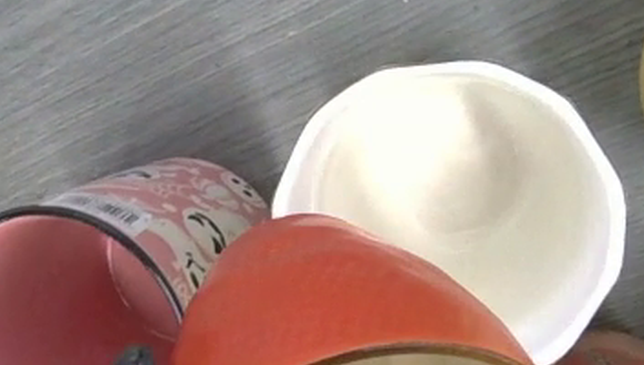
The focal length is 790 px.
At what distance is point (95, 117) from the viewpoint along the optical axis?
331 millimetres

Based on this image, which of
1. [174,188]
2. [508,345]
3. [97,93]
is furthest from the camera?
[97,93]

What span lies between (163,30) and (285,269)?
8.71 inches

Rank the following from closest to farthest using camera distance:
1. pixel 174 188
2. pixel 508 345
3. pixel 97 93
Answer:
pixel 508 345 → pixel 174 188 → pixel 97 93

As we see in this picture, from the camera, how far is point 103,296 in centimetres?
30.6

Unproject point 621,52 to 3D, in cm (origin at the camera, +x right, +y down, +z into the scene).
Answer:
(9.9, -4.3, 29.2)

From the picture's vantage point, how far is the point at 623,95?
0.294 metres

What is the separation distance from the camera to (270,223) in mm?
145

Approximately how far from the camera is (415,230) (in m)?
0.292

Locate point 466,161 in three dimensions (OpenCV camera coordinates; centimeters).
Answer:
(4.9, -0.6, 28.8)

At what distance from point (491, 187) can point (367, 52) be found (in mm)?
69

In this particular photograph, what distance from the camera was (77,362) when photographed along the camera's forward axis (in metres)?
0.267

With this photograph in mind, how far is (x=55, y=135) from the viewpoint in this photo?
13.23 inches

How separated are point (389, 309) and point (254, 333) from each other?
0.019 m

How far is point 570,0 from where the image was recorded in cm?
29.2

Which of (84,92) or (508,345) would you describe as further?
(84,92)

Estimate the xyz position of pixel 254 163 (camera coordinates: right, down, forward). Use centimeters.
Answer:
(-2.8, -0.7, 32.1)

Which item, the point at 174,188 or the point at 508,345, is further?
the point at 174,188

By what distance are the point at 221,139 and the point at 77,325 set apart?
9.5 centimetres

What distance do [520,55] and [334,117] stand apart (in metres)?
0.121

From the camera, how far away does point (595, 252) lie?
194 millimetres

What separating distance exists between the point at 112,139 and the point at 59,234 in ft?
0.253
